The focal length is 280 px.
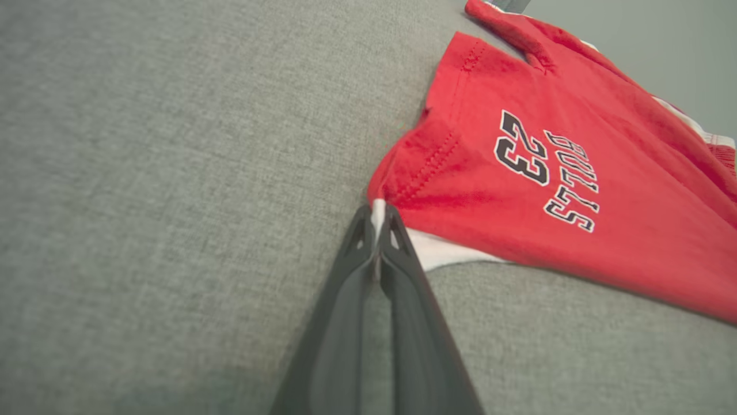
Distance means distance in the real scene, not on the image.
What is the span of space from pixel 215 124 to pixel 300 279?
0.207ft

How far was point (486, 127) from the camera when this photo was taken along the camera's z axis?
143 millimetres

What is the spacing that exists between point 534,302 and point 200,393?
0.369 feet

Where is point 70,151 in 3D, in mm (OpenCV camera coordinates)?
(-89, -13, 79)

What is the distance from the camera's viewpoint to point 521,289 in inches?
4.25

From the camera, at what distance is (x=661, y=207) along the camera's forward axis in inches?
6.34

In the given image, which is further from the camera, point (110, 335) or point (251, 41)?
point (251, 41)

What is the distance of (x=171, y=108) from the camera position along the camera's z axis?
3.82 inches

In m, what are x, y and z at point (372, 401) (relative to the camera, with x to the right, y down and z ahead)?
(0.001, 0.057, 0.076)

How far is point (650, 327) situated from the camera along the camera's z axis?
120mm

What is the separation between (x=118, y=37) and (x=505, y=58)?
19.5cm

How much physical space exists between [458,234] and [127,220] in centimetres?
10.8

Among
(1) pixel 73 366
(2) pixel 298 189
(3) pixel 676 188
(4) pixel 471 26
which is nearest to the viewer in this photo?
(1) pixel 73 366

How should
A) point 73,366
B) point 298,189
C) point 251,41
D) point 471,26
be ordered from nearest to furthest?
1. point 73,366
2. point 298,189
3. point 251,41
4. point 471,26

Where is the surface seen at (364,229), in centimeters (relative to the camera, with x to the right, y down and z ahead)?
(-0.2, 1.1, 9.2)

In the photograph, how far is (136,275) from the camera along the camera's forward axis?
2.81 inches

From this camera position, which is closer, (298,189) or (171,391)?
(171,391)

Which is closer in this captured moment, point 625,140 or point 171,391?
point 171,391

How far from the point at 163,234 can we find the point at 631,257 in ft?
0.639

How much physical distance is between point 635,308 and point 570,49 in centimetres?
23.8

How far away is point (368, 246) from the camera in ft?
0.276

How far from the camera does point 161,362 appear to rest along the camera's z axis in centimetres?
6.5

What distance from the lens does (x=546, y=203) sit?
13.1 cm
